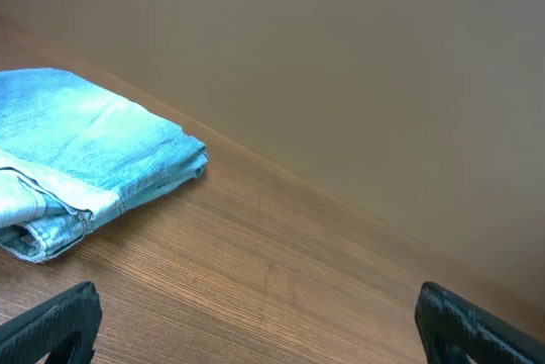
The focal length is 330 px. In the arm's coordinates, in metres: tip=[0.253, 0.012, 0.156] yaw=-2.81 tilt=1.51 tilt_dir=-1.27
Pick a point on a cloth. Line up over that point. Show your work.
Cloth: pixel (60, 155)
Spot straight below the gripper: below the picture
Offset right in the picture ≈ -0.144 m
Offset up in the picture ≈ 0.225 m
Picture right, in the arm's axes = (cos(yaw), sin(yaw)) = (cos(-2.81), sin(-2.81)) = (-0.946, -0.326)
Picture up, in the arm's axes = (-sin(yaw), cos(yaw)) = (0.326, -0.946)
Move = offset right × picture right + offset up × picture up = -0.144 × (-0.946, -0.326) + 0.225 × (0.326, -0.946) = (0.210, -0.166) m
New position = tip + move = (0.253, 0.012) + (0.210, -0.166) = (0.463, -0.154) m
Distance to move = √(0.210² + (-0.166)²) = 0.268 m
Lined up before the move (within 0.02 m)? 0.268 ≥ 0.02, so no
